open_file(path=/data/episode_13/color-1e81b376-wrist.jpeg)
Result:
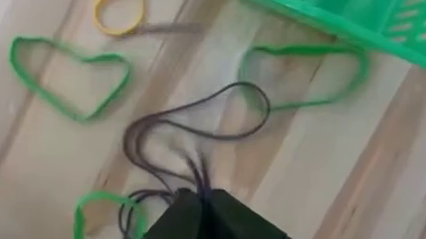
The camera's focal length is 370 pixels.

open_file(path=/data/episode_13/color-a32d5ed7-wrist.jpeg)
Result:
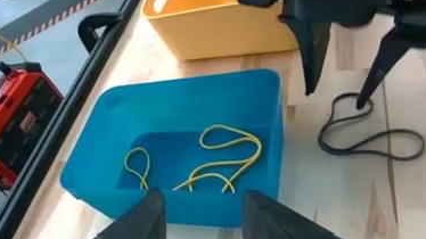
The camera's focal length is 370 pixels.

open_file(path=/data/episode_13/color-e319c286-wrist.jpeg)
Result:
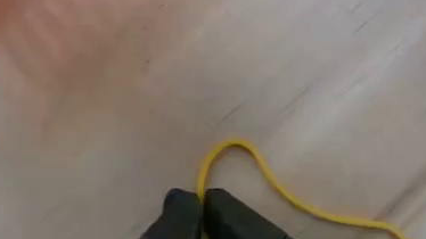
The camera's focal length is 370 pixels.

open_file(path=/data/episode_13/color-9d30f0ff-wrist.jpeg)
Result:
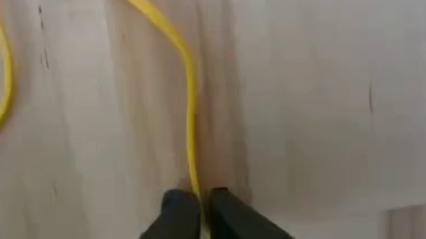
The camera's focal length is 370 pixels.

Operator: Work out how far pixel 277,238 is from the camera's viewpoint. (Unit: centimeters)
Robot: 7.4 cm.
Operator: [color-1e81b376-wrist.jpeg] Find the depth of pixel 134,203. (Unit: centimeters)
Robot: 21.3 cm.
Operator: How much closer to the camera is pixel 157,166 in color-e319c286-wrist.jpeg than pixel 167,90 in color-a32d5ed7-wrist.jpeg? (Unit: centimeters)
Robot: 26.4 cm.
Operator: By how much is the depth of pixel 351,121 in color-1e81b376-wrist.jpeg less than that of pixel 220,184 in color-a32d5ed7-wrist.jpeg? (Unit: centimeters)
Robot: 11.3 cm.
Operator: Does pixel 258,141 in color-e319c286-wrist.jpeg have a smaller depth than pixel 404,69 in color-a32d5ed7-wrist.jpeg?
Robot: Yes.
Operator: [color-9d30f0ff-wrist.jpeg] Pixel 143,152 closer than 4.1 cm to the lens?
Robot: No.
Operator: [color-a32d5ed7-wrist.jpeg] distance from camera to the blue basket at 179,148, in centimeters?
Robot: 38.2 cm.
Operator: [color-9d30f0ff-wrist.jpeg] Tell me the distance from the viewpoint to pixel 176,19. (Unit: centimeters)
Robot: 9.4 cm.
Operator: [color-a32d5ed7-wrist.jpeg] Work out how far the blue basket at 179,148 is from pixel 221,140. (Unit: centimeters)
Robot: 4.5 cm.
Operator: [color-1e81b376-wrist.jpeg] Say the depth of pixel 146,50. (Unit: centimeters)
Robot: 20.8 cm.
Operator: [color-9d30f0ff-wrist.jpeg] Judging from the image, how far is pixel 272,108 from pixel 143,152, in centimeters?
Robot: 3.6 cm.
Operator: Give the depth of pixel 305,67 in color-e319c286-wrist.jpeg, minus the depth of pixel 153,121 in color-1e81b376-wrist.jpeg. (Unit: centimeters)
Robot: -10.7 cm.
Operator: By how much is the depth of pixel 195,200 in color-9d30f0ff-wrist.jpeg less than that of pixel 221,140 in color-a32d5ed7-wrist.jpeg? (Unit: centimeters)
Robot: 27.5 cm.
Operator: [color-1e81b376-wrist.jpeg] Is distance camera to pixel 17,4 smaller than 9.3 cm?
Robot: No.
